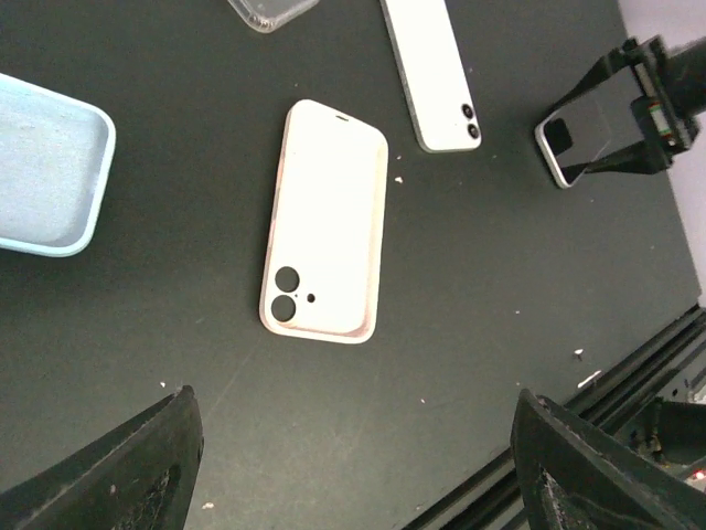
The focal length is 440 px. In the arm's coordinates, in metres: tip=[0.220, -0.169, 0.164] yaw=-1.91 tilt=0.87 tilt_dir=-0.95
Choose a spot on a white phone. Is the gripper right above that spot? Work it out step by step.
White phone: at (420, 28)
Going straight down, the gripper lands at: (189, 387)
Offset right in the image ≈ 0.155 m
Offset up in the image ≈ 0.285 m
Image right, in the arm's axes = (cos(yaw), sin(yaw)) = (cos(-1.91), sin(-1.91)) = (-0.333, -0.943)
Image up, in the arm's axes = (-sin(yaw), cos(yaw)) = (0.943, -0.333)
Move = offset right × image right + offset up × image up = 0.155 × (-0.333, -0.943) + 0.285 × (0.943, -0.333) = (0.217, -0.241) m
Target = tip + move = (0.220, -0.169) + (0.217, -0.241) = (0.437, -0.410) m
Distance to move = √(0.217² + (-0.241)²) = 0.324 m
Lined up (within 0.02 m)? 0.324 ≥ 0.02, so no
